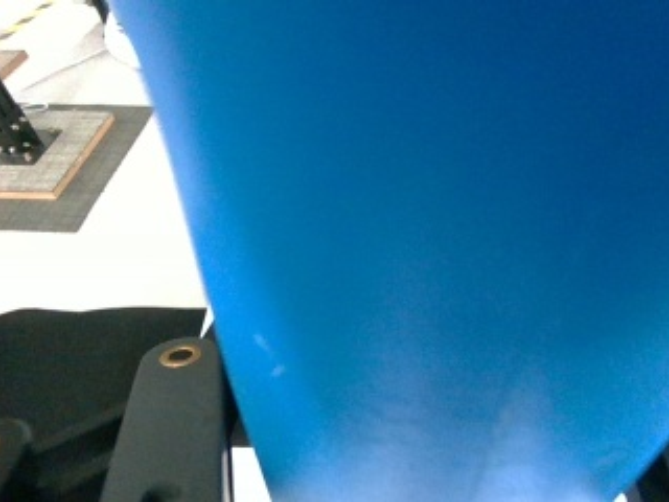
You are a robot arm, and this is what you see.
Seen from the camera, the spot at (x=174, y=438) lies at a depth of 67mm.
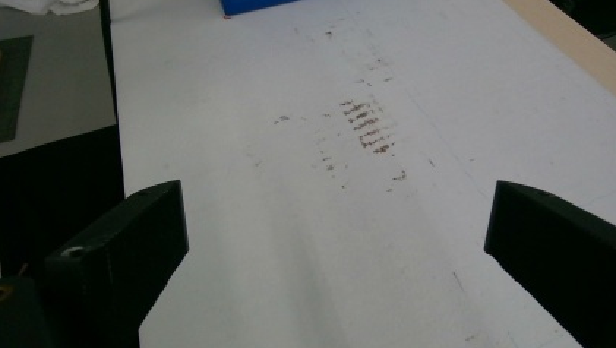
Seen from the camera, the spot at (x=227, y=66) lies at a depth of 368mm.
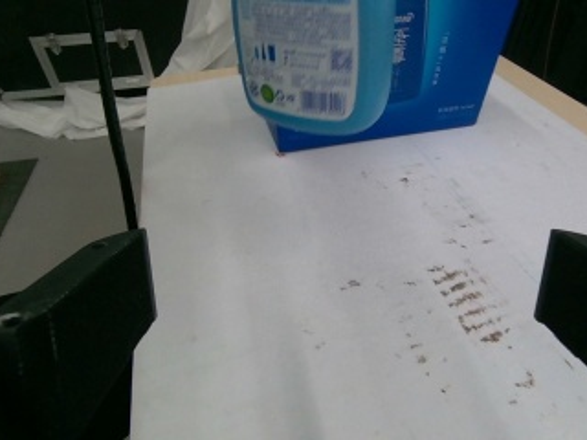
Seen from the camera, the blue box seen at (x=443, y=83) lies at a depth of 425mm.
